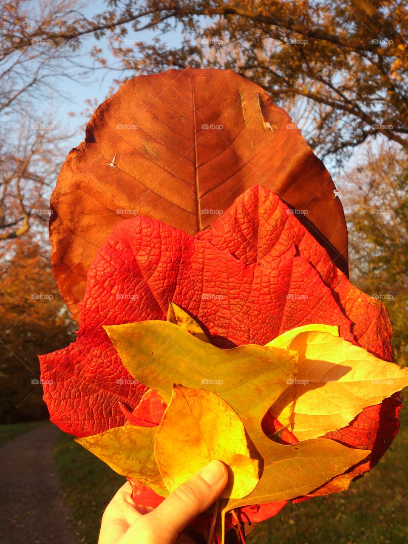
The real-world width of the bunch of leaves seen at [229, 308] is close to 17.8 cm.
